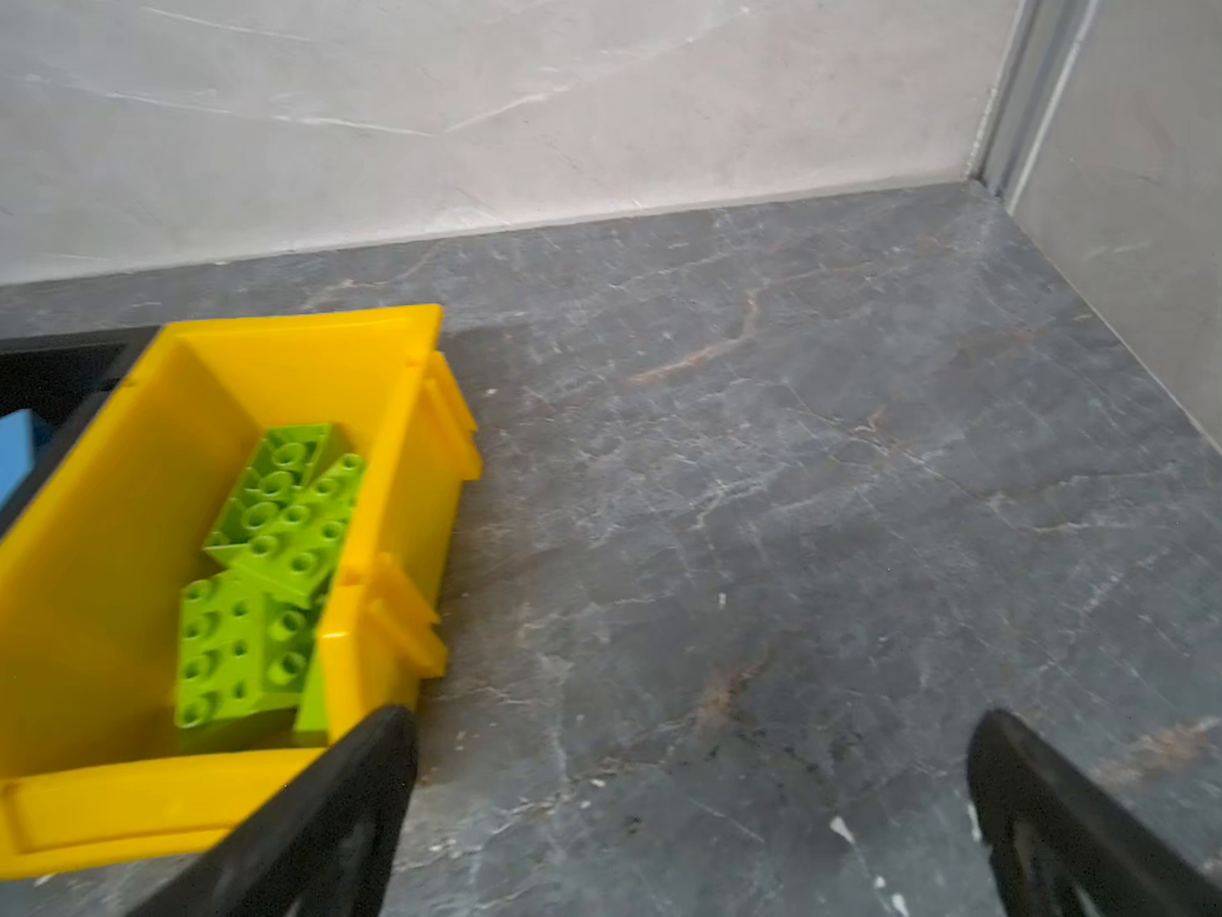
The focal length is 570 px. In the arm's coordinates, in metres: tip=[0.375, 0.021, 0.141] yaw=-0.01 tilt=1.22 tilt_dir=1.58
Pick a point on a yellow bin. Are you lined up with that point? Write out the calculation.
Yellow bin: at (409, 465)
Where the gripper would land, going straight down: (703, 856)
Offset right in the image ≈ -0.110 m
Offset up in the image ≈ 0.107 m
Image right, in the arm's axes = (cos(yaw), sin(yaw)) = (cos(-0.01), sin(-0.01)) = (1.000, -0.010)
Image up, in the arm's axes = (-sin(yaw), cos(yaw)) = (0.010, 1.000)
Move = offset right · image right + offset up · image up = -0.110 · (1.000, -0.010) + 0.107 · (0.010, 1.000) = (-0.109, 0.108) m
Goal = tip + move = (0.375, 0.021) + (-0.109, 0.108) = (0.266, 0.129) m
Distance to move = √((-0.109)² + 0.108²) = 0.153 m
Lined up (within 0.02 m)? 0.153 ≥ 0.02, so no
